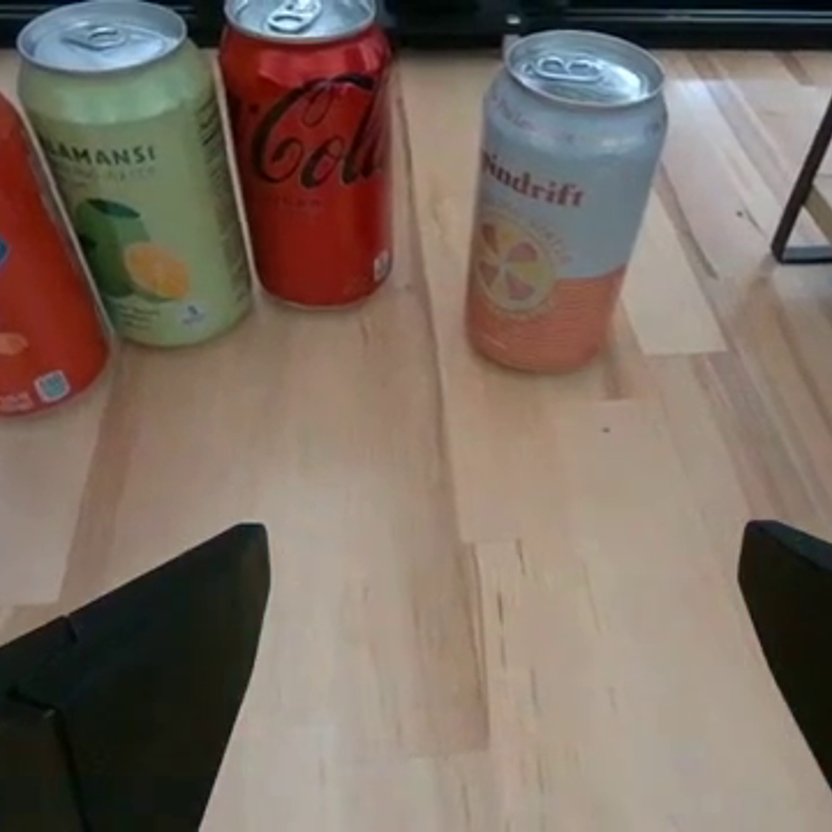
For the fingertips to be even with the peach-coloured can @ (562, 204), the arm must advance 0.18m.
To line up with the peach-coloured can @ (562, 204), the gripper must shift right.
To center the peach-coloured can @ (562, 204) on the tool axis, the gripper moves 0.03m to the right and 0.04m up.
